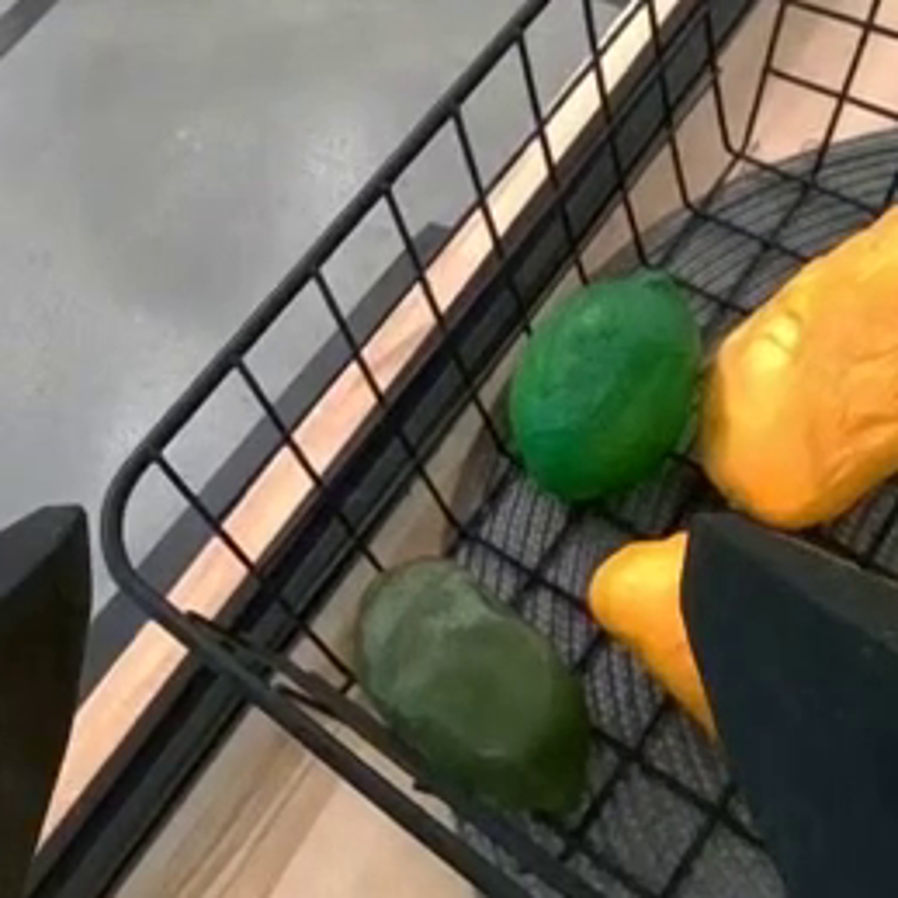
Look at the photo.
A hand reaching in from which edge of the photo is more likely to knock the green fruit at pixel (x=615, y=355), right or left?
Answer: right
Which side, left or right, should the arm veer to deliberately nudge the green fruit at pixel (x=615, y=355)?
Answer: right
